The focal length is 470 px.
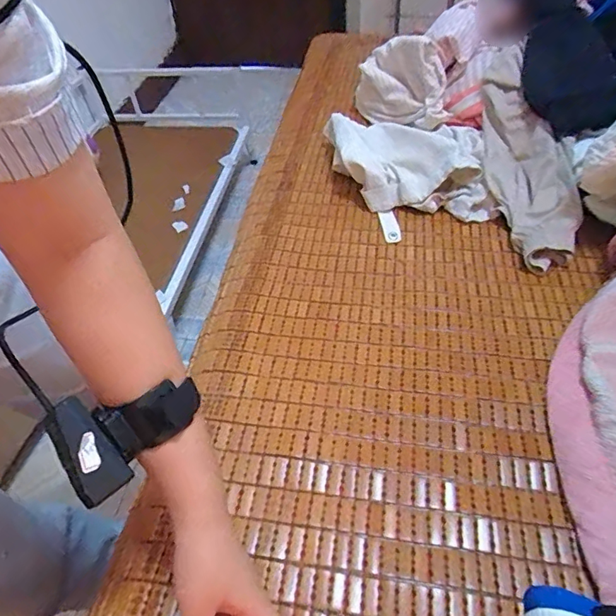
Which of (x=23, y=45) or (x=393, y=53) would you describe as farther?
(x=393, y=53)

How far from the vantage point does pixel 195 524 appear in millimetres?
328

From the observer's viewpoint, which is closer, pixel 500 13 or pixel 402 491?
pixel 402 491

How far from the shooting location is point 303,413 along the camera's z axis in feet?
1.724

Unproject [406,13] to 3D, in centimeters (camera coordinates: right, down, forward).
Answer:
(46.0, -137.1, 220.6)

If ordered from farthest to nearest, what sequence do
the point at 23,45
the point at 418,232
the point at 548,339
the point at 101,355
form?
the point at 418,232
the point at 548,339
the point at 101,355
the point at 23,45

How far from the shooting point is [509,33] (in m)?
0.948

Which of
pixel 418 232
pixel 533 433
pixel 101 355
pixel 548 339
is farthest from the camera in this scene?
pixel 418 232

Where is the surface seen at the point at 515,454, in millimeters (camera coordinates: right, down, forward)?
(213, 150, 486)

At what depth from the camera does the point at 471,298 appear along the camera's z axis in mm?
646

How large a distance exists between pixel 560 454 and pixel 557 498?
0.043 m

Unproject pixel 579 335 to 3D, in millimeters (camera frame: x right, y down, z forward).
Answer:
(323, 33, 563)

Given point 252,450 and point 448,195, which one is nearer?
point 252,450

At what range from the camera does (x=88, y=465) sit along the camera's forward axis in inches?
12.11

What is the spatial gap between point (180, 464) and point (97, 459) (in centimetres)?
5.3

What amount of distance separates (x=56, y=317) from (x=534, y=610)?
1.145 feet

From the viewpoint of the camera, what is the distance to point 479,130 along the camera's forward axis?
81.2cm

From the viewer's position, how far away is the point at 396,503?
1.501 feet

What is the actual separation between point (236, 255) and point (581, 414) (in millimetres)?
501

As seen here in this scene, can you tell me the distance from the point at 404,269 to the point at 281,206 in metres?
0.240

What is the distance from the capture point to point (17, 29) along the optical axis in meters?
0.214

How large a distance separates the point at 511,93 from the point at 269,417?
26.61 inches

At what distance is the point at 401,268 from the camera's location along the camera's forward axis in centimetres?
68.8
